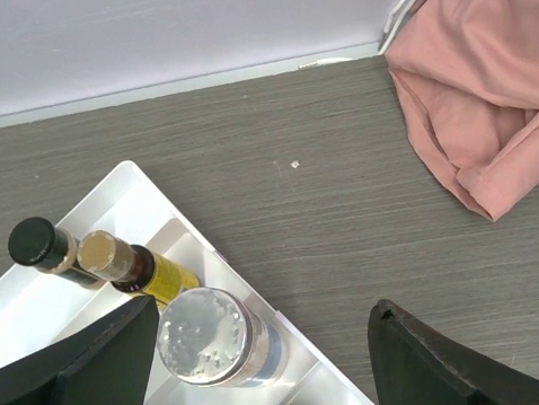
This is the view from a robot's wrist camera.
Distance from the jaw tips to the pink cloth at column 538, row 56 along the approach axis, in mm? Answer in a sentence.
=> The forward distance from the fingertips along the gripper's pointing direction to the pink cloth is 270 mm.
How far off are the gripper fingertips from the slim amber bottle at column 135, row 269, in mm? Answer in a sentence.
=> The gap from the gripper tips to the slim amber bottle at column 135, row 269 is around 215 mm.
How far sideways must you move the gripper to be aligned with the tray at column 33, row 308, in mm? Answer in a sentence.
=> To line the gripper up with the tray, it needs to move 230 mm to the left.
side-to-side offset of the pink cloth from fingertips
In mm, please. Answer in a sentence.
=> Measured sideways from the fingers, the position of the pink cloth is 212 mm to the right.
